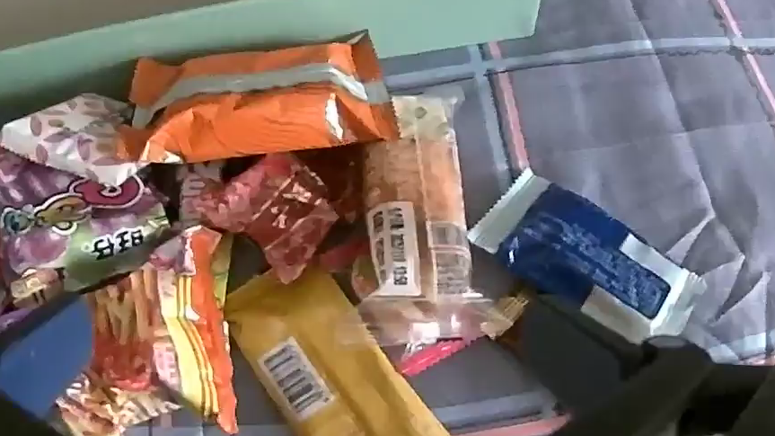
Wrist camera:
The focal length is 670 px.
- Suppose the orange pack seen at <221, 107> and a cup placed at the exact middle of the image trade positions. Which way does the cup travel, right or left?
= left
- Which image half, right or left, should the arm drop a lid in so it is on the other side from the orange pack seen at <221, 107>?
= right
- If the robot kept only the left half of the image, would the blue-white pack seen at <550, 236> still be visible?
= no
